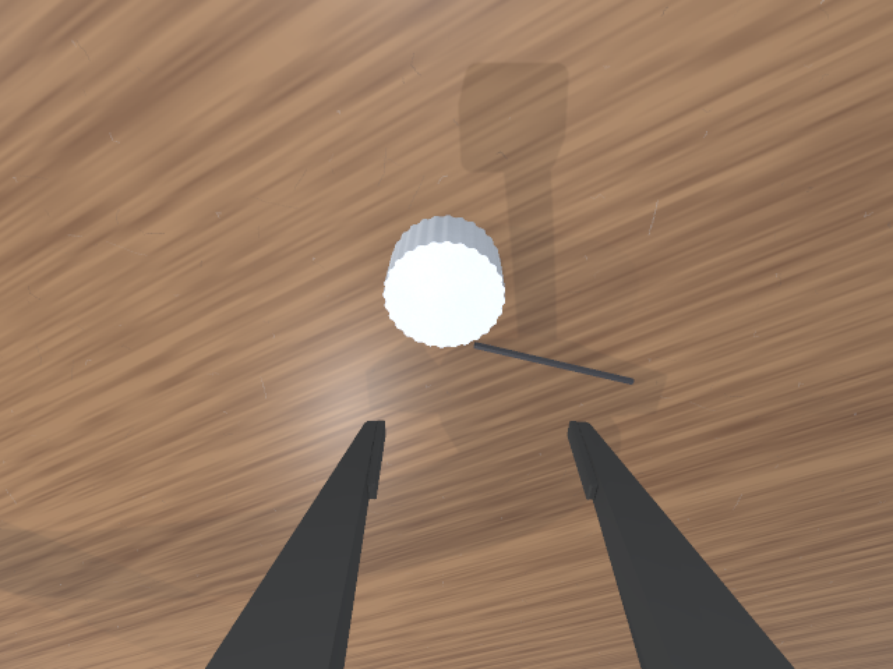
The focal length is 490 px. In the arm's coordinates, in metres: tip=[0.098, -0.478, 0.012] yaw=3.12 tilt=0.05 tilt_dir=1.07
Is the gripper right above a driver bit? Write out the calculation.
Driver bit: pixel (553, 363)
Spot straight below the gripper: (471, 311)
Offset right in the image ~ 0.036 m
Offset up in the image ~ -0.023 m
Image right, in the arm's axes = (cos(yaw), sin(yaw)) = (cos(3.12), sin(3.12)) = (-1.000, 0.022)
Image up, in the arm's axes = (-sin(yaw), cos(yaw)) = (-0.022, -1.000)
Move = offset right * image right + offset up * image up = 0.036 * (-1.000, 0.022) + (-0.023) * (-0.022, -1.000) = (-0.035, 0.024) m
New position = tip + move = (0.098, -0.478) + (-0.035, 0.024) = (0.063, -0.454) m
Length of the move = sqrt((-0.035)**2 + 0.024**2) = 0.042 m
Lined up (within 0.02 m)? 0.042 >= 0.02, so no
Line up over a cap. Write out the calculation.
Cap: pixel (444, 282)
Spot straight below the gripper: (471, 311)
Offset right in the image ~ -0.011 m
Offset up in the image ~ 0.025 m
Image right, in the arm's axes = (cos(yaw), sin(yaw)) = (cos(3.12), sin(3.12)) = (-1.000, 0.022)
Image up, in the arm's axes = (-sin(yaw), cos(yaw)) = (-0.022, -1.000)
Move = offset right * image right + offset up * image up = -0.011 * (-1.000, 0.022) + 0.025 * (-0.022, -1.000) = (0.010, -0.025) m
New position = tip + move = (0.098, -0.478) + (0.010, -0.025) = (0.108, -0.503) m
Length of the move = sqrt(0.010**2 + (-0.025)**2) = 0.027 m
Lined up already (within 0.02 m)? 0.027 >= 0.02, so no
